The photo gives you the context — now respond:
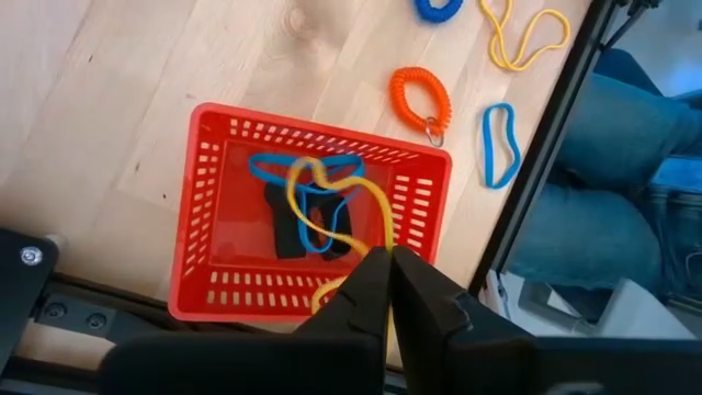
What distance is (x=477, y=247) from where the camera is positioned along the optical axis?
0.314m

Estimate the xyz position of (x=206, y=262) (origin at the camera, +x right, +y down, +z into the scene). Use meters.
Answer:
(-0.097, 0.041, 0.233)

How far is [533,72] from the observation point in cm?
31.0

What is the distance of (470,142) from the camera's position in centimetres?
29.7

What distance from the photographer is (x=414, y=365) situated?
78 mm

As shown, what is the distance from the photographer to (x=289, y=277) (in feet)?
0.807

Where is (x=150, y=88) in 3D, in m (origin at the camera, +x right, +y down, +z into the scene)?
(-0.124, -0.069, 0.215)

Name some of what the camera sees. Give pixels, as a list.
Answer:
- yellow band (342, 238)
- blue band (302, 170)

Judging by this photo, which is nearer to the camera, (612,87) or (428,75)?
(428,75)

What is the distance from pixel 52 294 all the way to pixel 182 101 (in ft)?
0.428

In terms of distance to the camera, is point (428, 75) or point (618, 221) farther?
point (618, 221)

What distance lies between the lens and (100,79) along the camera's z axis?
206mm

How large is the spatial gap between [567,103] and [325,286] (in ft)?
0.907

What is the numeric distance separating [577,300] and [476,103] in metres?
0.618

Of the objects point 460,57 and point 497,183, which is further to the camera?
point 497,183

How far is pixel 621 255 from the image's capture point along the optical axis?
633 millimetres

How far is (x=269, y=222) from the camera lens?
0.248 meters

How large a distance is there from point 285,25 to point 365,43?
5.8 cm
